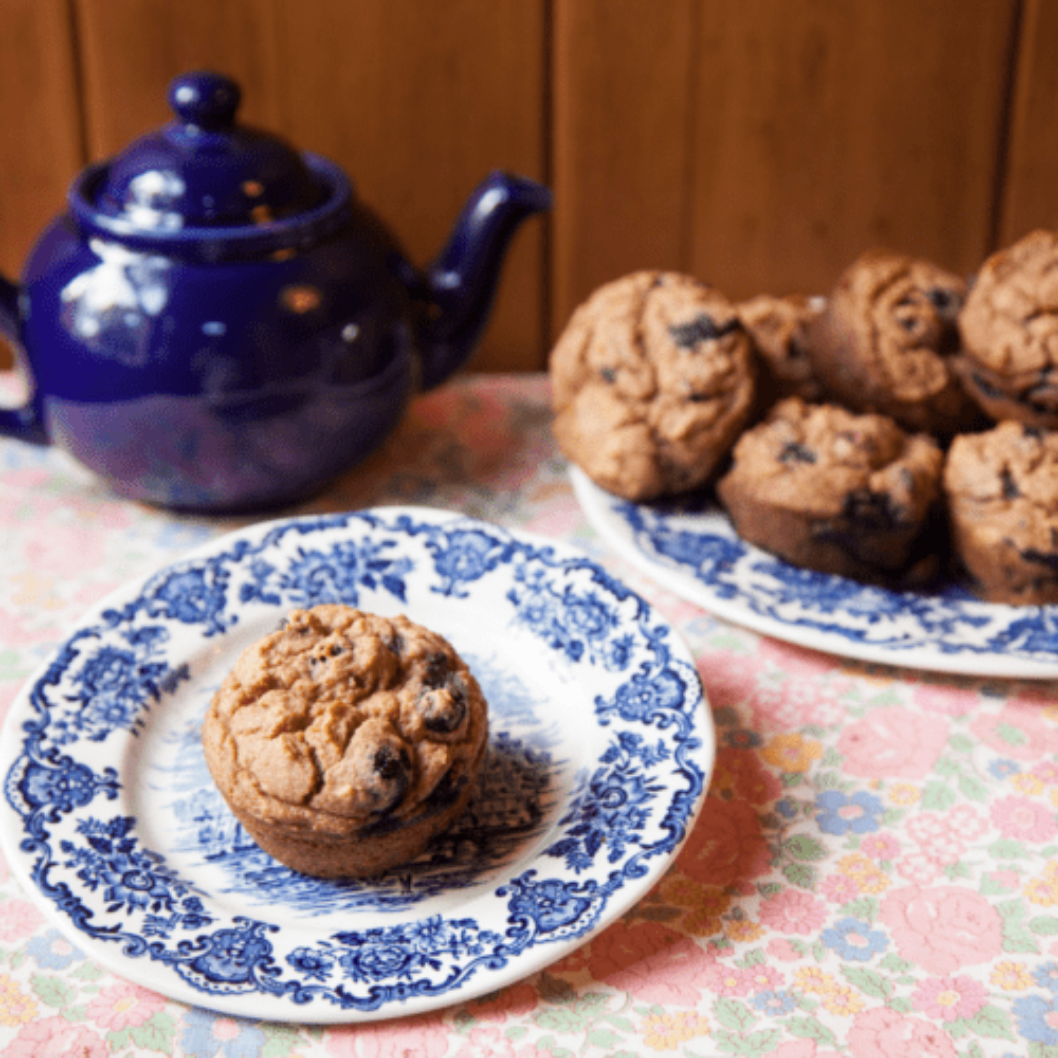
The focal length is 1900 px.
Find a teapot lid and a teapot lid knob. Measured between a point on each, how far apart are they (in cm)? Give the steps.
Teapot lid: at (208, 178), depth ≈ 62.4 cm
Teapot lid knob: at (204, 100), depth ≈ 62.6 cm
Difference across the image ≈ 2.6 cm
Depth difference = 62.6 − 62.4 = 0.2 cm
Straight-line distance = √(difference across the image² + depth difference²) = √(2.6² + 0.2²) = 2.6 cm
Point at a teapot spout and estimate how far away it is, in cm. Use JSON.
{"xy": [472, 269], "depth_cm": 67.9}
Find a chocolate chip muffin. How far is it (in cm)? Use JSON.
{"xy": [345, 741], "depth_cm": 51.4}
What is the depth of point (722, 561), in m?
0.633
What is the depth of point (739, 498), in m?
0.636
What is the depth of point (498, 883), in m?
0.520
